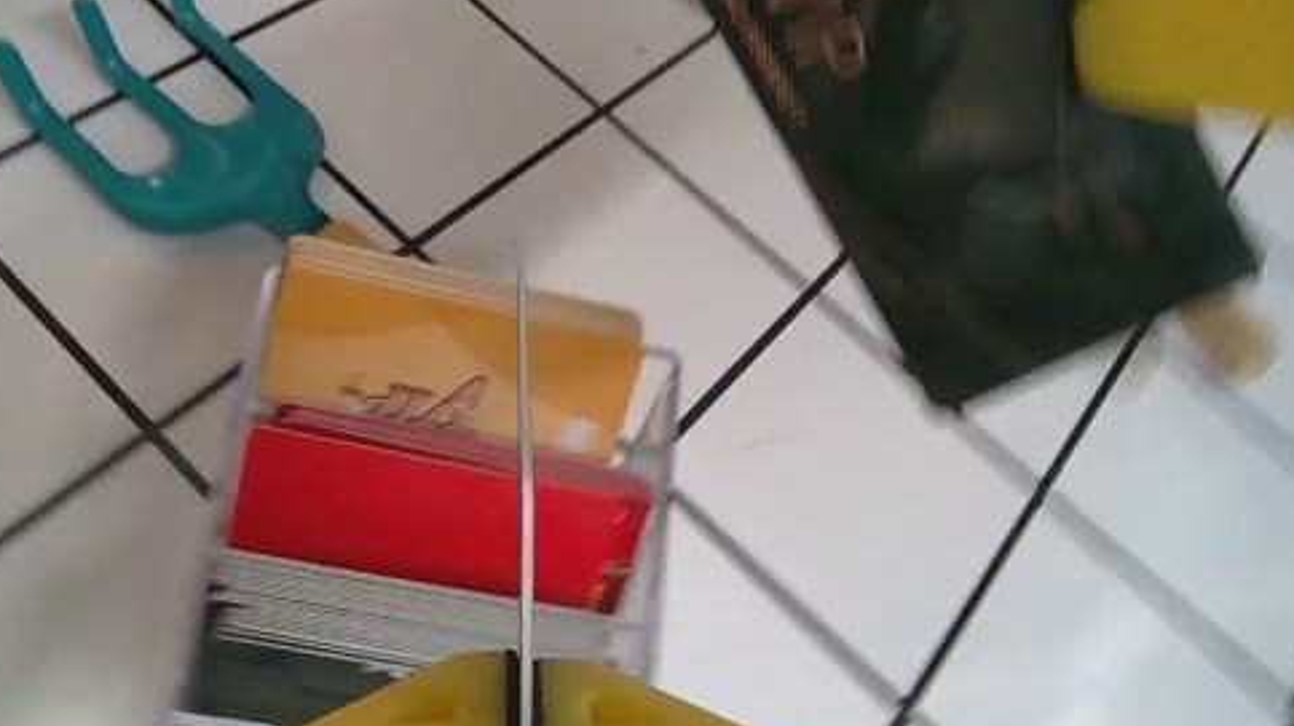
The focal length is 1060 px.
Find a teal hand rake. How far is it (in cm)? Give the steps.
Location: (239, 172)
Edges: (73, 2), (260, 227)
Apparent size = √((260 - 73)² + (227 - 2)²) = 293 px
Actual size ≈ 9.0 cm
Depth = focal length · actual size / apparent size = 1060 · 9.0 / 293 = 32.6 cm
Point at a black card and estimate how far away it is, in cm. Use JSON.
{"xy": [1019, 221], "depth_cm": 16.3}
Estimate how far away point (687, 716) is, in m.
0.08
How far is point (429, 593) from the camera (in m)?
0.22
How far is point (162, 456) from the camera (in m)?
0.28
